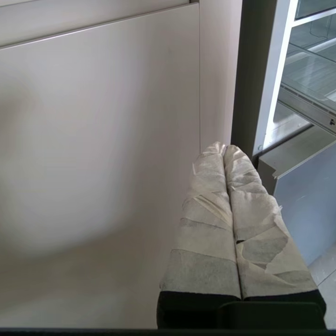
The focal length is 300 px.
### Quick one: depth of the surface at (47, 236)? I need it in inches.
Maybe 15.3 inches.

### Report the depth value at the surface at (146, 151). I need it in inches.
The depth is 15.9 inches.

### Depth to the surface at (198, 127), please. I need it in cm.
43.4 centimetres from the camera.

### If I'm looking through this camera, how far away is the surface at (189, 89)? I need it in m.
Close to 0.386 metres.

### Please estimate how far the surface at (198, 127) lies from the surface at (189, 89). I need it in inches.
They're about 2.6 inches apart.

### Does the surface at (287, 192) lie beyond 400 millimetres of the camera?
yes

